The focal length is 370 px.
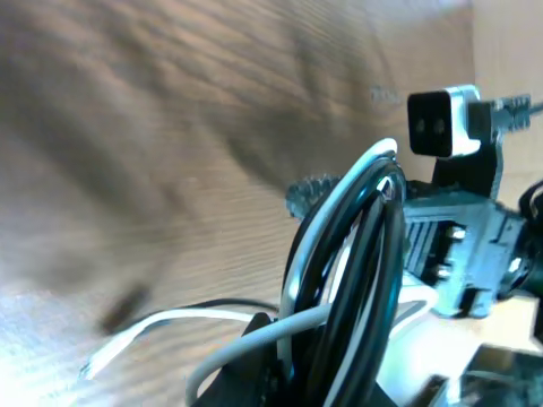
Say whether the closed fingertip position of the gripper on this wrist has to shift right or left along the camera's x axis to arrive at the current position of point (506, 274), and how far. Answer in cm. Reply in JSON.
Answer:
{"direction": "right", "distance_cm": 13.0}

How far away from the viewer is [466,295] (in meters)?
0.188

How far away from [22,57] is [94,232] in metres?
0.088

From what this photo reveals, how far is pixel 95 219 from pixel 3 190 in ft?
0.135

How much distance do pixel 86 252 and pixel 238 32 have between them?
0.187 meters

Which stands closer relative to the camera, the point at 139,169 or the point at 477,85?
the point at 139,169

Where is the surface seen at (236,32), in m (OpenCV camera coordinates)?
(-0.025, -0.127, 0.274)

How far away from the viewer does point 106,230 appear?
20.2cm

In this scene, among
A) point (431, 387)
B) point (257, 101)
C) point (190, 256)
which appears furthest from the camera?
point (431, 387)

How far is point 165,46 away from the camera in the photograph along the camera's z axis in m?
0.230

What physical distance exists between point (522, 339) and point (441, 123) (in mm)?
855

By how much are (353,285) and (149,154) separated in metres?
0.175

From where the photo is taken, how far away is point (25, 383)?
17.3 cm

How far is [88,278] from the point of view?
194 millimetres

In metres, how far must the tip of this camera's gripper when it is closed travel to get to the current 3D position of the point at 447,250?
0.116

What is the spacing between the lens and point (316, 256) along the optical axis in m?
0.090

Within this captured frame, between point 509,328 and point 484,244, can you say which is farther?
point 509,328

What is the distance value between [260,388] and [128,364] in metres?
0.174

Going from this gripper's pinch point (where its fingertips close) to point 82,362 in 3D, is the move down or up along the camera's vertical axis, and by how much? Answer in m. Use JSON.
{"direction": "down", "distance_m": 0.046}

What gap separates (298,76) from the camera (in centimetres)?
32.7

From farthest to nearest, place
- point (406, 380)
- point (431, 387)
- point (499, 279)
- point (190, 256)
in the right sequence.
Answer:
1. point (431, 387)
2. point (406, 380)
3. point (190, 256)
4. point (499, 279)

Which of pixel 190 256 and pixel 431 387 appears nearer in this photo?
pixel 190 256

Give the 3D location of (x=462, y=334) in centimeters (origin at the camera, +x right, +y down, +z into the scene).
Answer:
(38.7, 26.5, 71.5)

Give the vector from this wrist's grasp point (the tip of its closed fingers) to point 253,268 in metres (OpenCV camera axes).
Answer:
(-0.019, 0.016, 0.188)

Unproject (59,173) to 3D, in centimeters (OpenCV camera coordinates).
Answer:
(-10.3, -1.5, 18.5)

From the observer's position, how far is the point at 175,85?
23.5cm

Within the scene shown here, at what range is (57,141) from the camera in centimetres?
18.5
